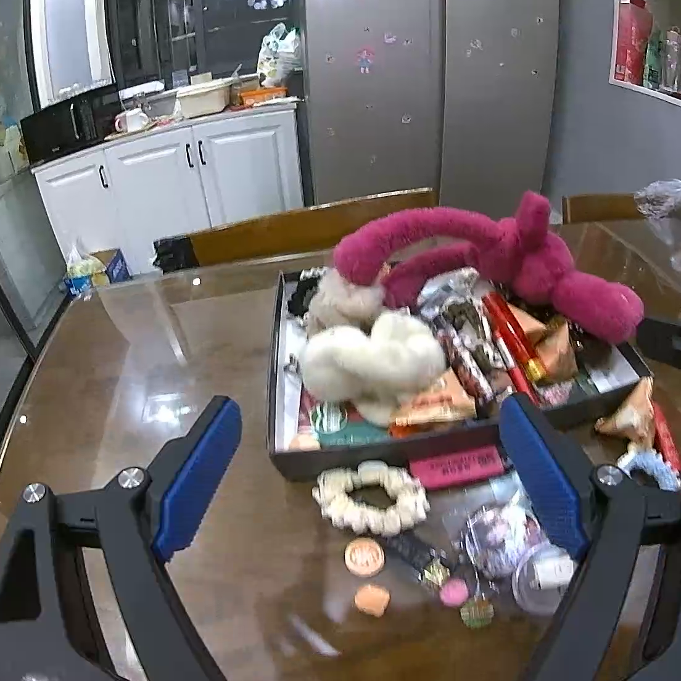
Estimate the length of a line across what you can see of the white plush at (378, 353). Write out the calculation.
Physical span: about 9.3 cm
Opposite edges: (323, 401), (419, 319)
Span in the image = sqrt((419 - 323)^2 + (401 - 319)^2) = 126 px
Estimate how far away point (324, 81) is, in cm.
103.0
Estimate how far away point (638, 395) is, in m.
0.243
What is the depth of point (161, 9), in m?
1.326
